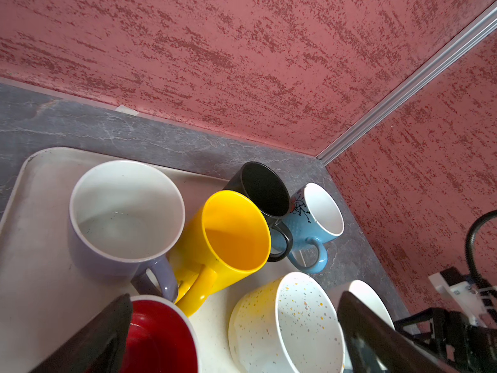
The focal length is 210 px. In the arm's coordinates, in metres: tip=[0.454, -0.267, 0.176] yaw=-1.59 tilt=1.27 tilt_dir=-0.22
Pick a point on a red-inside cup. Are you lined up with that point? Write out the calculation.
Red-inside cup: at (161, 343)
Spot straight below the gripper: (143, 349)
Error right in the picture ≈ 0.012 m
Error up in the picture ≈ 0.003 m
Picture right, in the arm's axes = (cos(yaw), sin(yaw)) = (cos(-1.59), sin(-1.59)) = (-0.019, -1.000)
Picture up, in the arm's axes = (-sin(yaw), cos(yaw)) = (1.000, -0.019)
Move = error right × picture right + error up × picture up = 0.012 × (-0.019, -1.000) + 0.003 × (1.000, -0.019) = (0.003, -0.012) m
Goal = tip + move = (0.454, -0.267) + (0.003, -0.012) = (0.457, -0.279) m
Length of the move = √(0.003² + (-0.012)²) = 0.012 m
Lined up (within 0.02 m)? 0.012 < 0.02, so yes
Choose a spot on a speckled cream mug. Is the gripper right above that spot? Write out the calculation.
Speckled cream mug: at (306, 336)
Spot straight below the gripper: (143, 349)
Error right in the picture ≈ 0.167 m
Error up in the picture ≈ 0.017 m
Picture right, in the arm's axes = (cos(yaw), sin(yaw)) = (cos(-1.59), sin(-1.59)) = (-0.019, -1.000)
Picture up, in the arm's axes = (-sin(yaw), cos(yaw)) = (1.000, -0.019)
Move = error right × picture right + error up × picture up = 0.167 × (-0.019, -1.000) + 0.017 × (1.000, -0.019) = (0.014, -0.167) m
Goal = tip + move = (0.454, -0.267) + (0.014, -0.167) = (0.468, -0.434) m
Length of the move = √(0.014² + (-0.167)²) = 0.168 m
Lined up (within 0.02 m)? 0.168 ≥ 0.02, so no
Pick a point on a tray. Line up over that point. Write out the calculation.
Tray: at (33, 302)
Spot straight below the gripper: (143, 349)
Error right in the picture ≈ -0.093 m
Error up in the picture ≈ 0.026 m
Picture right, in the arm's axes = (cos(yaw), sin(yaw)) = (cos(-1.59), sin(-1.59)) = (-0.019, -1.000)
Picture up, in the arm's axes = (-sin(yaw), cos(yaw)) = (1.000, -0.019)
Move = error right × picture right + error up × picture up = -0.093 × (-0.019, -1.000) + 0.026 × (1.000, -0.019) = (0.028, 0.093) m
Goal = tip + move = (0.454, -0.267) + (0.028, 0.093) = (0.482, -0.174) m
Length of the move = √(0.028² + 0.093²) = 0.097 m
Lined up already (within 0.02 m)? 0.097 ≥ 0.02, so no
